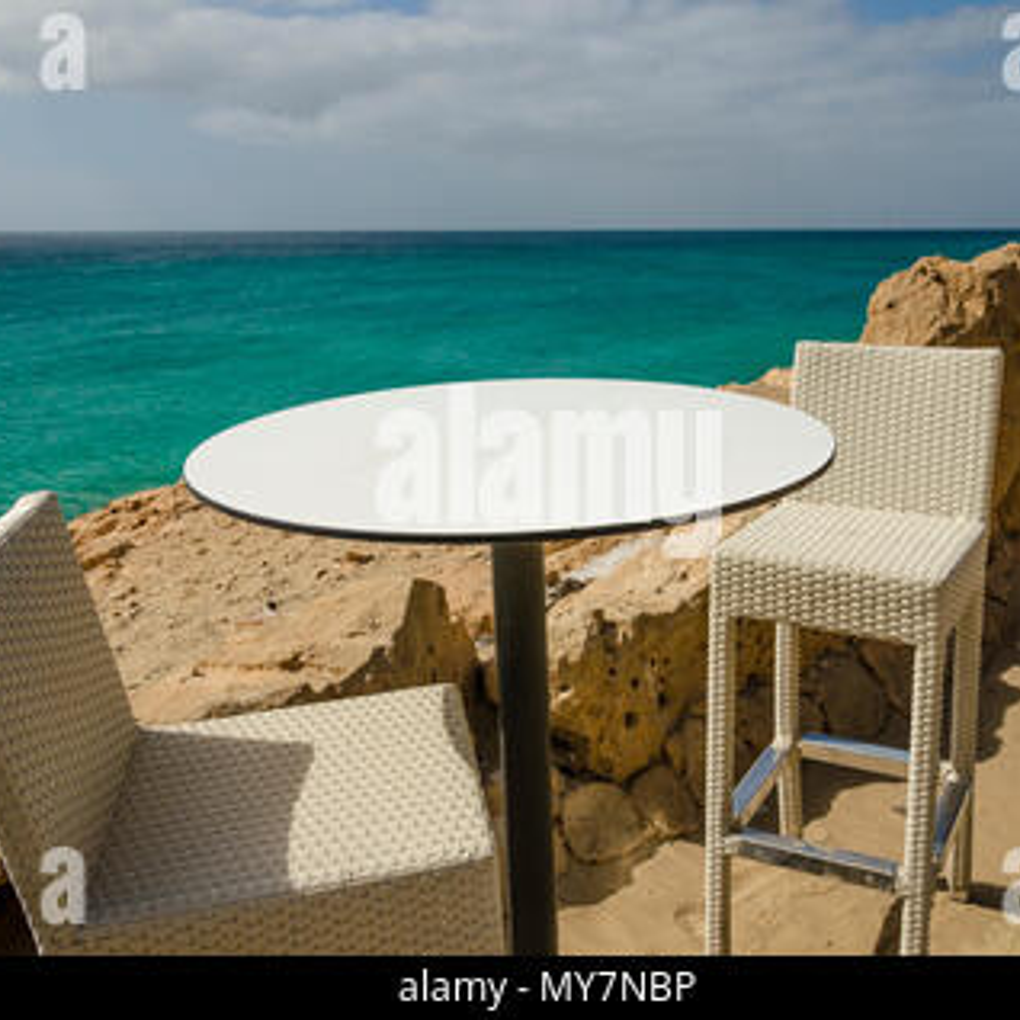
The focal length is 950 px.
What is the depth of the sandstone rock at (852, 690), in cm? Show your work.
Edges: (851, 655), (851, 736)
Physical span ≈ 25.6 cm
Span in pixels = 736 − 655 = 81 px
Distance = focal length × physical span ÷ span in pixels = 950 × 25.6 ÷ 81 = 300.2 cm
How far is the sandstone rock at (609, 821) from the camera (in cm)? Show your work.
Edges: (561, 824), (645, 824)
Physical span ≈ 21.5 cm
Span in pixels = 645 − 561 = 84 px
Distance = focal length × physical span ÷ span in pixels = 950 × 21.5 ÷ 84 = 243.2 cm
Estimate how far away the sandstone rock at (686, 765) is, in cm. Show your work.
Edges: (697, 715), (697, 805)
Physical span ≈ 24.8 cm
Span in pixels = 805 − 715 = 90 px
Distance = focal length × physical span ÷ span in pixels = 950 × 24.8 ÷ 90 = 261.8 cm
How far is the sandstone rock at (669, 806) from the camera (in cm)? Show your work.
Edges: (647, 769), (685, 837)
Physical span ≈ 20.8 cm
Span in pixels = √((685 − 647)² + (837 − 769)²) = 78 px
Distance = focal length × physical span ÷ span in pixels = 950 × 20.8 ÷ 78 = 253.3 cm
